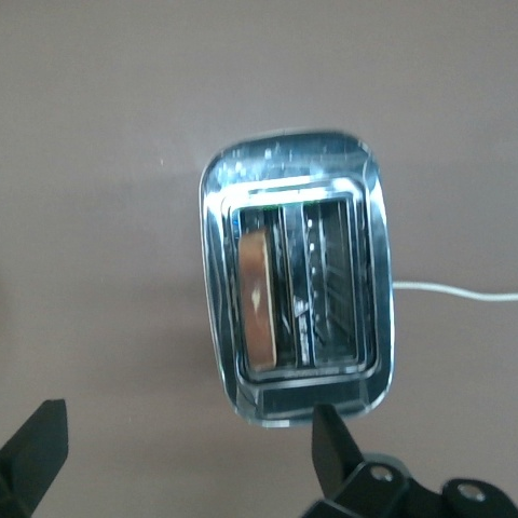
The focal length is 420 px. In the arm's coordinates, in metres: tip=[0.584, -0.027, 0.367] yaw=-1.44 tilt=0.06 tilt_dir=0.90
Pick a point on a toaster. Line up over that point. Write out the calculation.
Toaster: pixel (297, 162)
Where the gripper would land: (215, 313)
Offset right in the image ≈ 0.068 m
Offset up in the image ≈ 0.124 m
Image right, in the arm's axes = (cos(yaw), sin(yaw)) = (cos(-1.44), sin(-1.44)) = (0.130, -0.991)
Image up, in the arm's axes = (-sin(yaw), cos(yaw)) = (0.991, 0.130)
Move = offset right × image right + offset up × image up = 0.068 × (0.130, -0.991) + 0.124 × (0.991, 0.130) = (0.132, -0.051) m
Target = tip + move = (0.584, -0.027) + (0.132, -0.051) = (0.716, -0.078) m
Length of the move = √(0.132² + (-0.051)²) = 0.142 m
Already lined up (within 0.02 m)? 0.142 ≥ 0.02, so no
